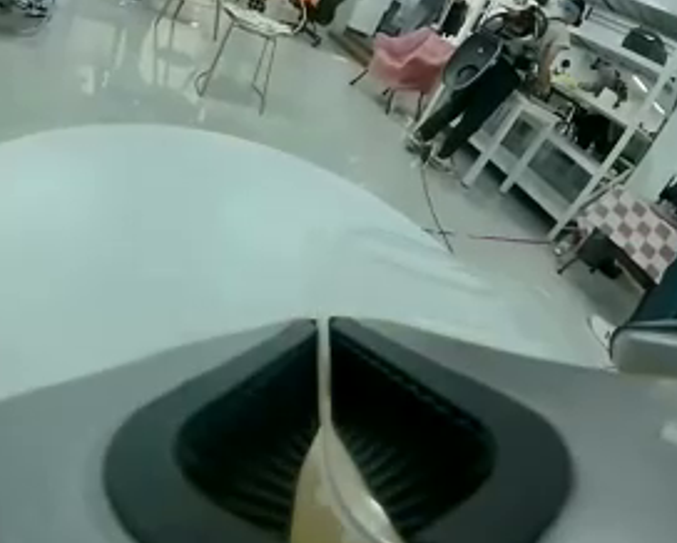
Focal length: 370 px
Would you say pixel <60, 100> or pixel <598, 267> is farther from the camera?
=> pixel <598, 267>
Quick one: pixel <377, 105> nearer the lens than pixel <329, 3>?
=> Yes
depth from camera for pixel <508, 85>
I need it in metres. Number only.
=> 2.06
